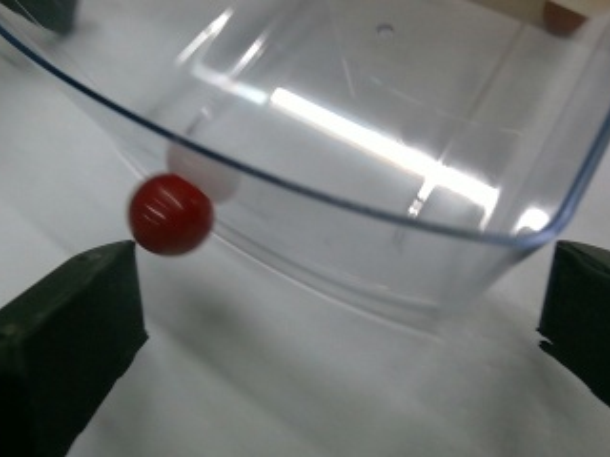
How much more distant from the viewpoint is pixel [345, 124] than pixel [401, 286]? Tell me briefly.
Around 28 mm, I think.

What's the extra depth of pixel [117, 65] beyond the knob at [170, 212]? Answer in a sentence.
Pixel [117, 65] is 78 mm farther back.

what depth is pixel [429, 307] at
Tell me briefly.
Close to 108 mm.

